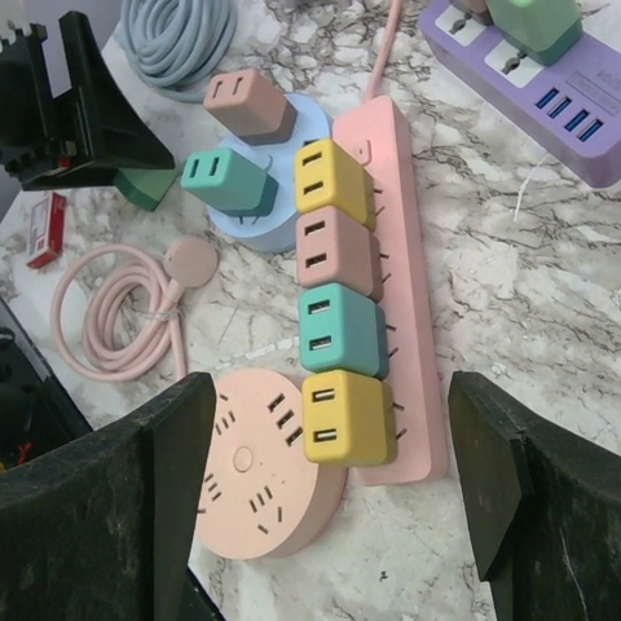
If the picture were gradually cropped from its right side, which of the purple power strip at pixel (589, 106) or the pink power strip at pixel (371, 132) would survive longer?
the pink power strip
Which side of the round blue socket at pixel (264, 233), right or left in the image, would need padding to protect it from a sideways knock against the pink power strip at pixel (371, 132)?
right
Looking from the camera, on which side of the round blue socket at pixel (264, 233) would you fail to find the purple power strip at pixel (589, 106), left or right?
left
